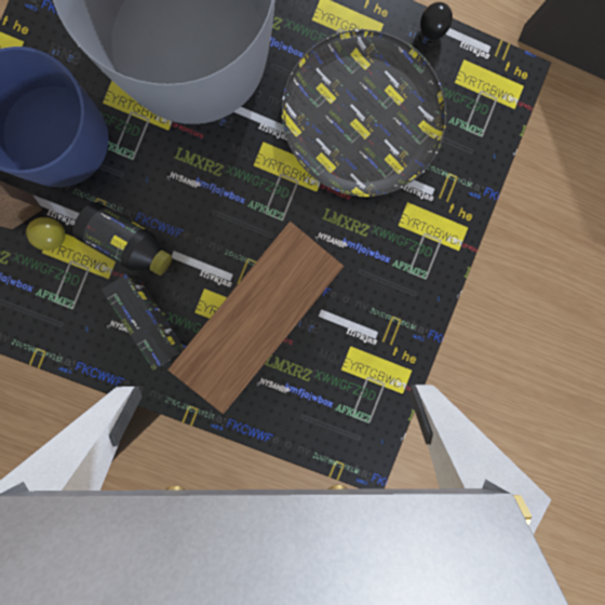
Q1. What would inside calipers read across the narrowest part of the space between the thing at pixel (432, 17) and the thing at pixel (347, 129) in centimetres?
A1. Roughly 3 cm

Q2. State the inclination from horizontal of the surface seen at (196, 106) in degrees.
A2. Roughly 83 deg

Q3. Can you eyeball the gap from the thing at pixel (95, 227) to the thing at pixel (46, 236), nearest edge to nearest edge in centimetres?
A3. Roughly 2 cm

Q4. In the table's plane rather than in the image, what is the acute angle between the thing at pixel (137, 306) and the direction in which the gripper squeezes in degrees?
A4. Roughly 58 deg

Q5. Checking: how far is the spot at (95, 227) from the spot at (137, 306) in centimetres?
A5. Roughly 11 cm

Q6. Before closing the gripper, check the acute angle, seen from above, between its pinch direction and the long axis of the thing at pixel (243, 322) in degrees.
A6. Roughly 50 deg

